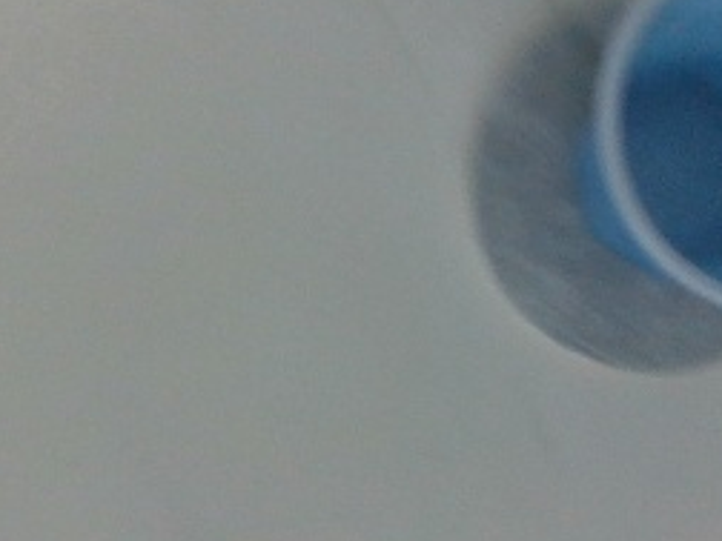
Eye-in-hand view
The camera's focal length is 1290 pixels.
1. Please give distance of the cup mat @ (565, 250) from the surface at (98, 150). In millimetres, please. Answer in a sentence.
The actual distance between the cup mat @ (565, 250) and the surface at (98, 150) is close to 116 millimetres.
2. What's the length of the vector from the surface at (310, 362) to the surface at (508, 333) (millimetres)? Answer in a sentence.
Measured point to point, the surface at (310, 362) and the surface at (508, 333) are 48 millimetres apart.
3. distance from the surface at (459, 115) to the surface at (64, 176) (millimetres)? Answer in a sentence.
The direct distance between the surface at (459, 115) and the surface at (64, 176) works out to 97 millimetres.
